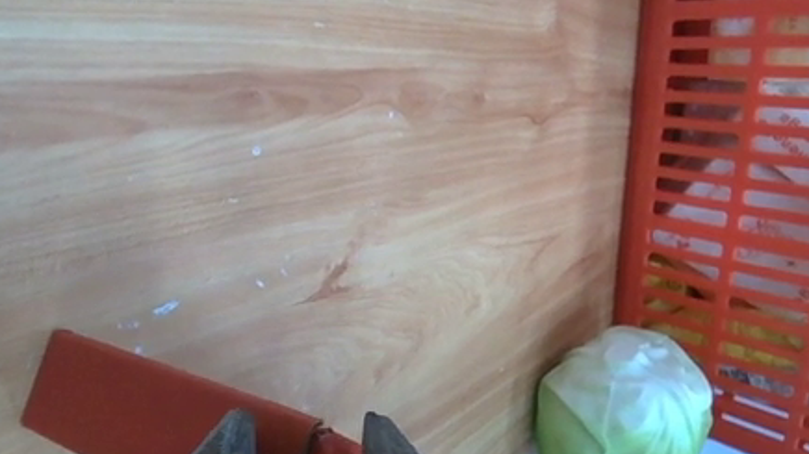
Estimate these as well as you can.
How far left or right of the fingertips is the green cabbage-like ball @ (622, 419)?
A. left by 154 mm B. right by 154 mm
B
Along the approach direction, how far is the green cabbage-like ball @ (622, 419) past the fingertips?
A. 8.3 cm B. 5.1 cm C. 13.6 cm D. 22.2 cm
C
